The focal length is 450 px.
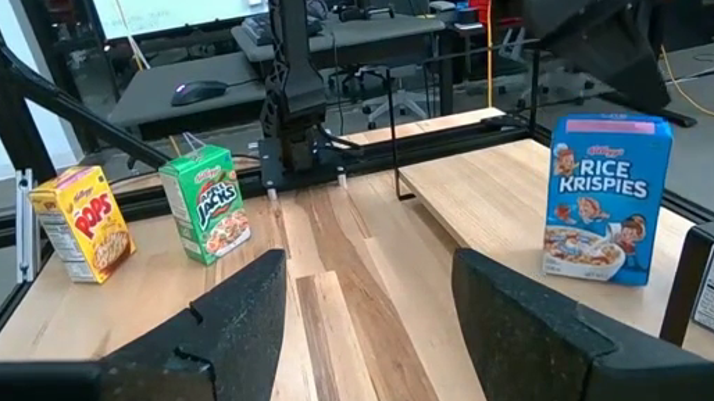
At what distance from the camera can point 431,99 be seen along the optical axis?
3.436m

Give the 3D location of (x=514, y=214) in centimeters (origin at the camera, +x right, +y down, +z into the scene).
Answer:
(16.2, 1.4, 47.4)

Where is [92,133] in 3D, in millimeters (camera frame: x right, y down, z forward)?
(-364, -92, 596)

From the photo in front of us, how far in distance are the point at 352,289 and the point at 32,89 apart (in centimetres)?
48.1

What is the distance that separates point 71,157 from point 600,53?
3.727 m

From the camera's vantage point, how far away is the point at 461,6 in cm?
243.4

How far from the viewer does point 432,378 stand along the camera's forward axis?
0.362 meters

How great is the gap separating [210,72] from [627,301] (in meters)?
1.125

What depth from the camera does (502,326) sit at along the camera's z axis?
0.082 meters

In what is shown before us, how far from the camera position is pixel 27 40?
120.48 inches

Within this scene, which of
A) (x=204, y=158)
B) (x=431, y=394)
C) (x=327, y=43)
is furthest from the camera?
(x=327, y=43)

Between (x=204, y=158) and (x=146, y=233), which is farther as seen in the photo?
(x=146, y=233)

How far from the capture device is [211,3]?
299.2 cm

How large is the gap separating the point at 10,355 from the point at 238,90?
701 millimetres

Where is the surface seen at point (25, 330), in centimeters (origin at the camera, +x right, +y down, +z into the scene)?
(-34.9, 13.8, 45.7)

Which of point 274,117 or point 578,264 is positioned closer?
point 578,264

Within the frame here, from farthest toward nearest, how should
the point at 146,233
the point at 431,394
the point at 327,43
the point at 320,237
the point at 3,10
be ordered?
the point at 3,10
the point at 327,43
the point at 146,233
the point at 320,237
the point at 431,394

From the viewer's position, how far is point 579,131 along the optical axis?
13.11 inches

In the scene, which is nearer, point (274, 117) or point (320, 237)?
point (320, 237)

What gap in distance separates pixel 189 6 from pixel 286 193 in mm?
2842

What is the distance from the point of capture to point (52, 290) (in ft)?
1.686

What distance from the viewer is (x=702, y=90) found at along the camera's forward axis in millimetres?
3263

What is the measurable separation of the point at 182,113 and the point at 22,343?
60.7 centimetres
